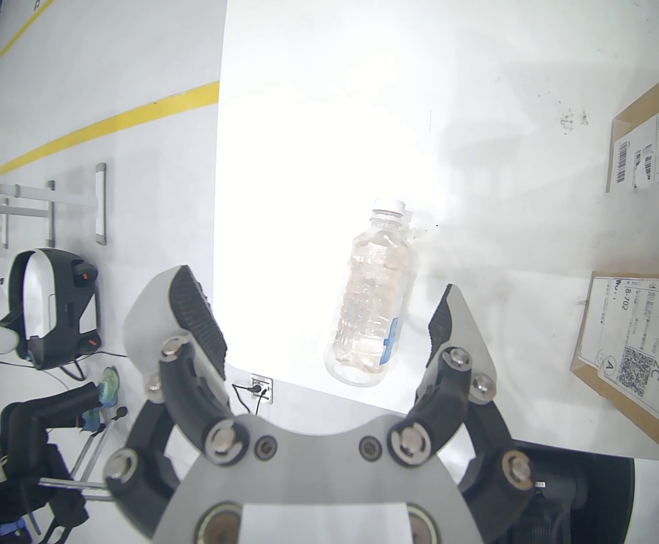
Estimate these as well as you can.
[request] Give the 3D distance separating the surface at <170, 102> and the surface at <224, 324>. In m, please.
[reply] About 1.379 m apart.
[request] Give the 3D distance separating the surface at <388, 123> and the surface at <584, 351>. In m, please.
[reply] About 0.289 m apart.
[request] Give the 3D distance separating the surface at <65, 176> and the surface at <106, 413>. In m, please.
[reply] About 1.614 m apart.
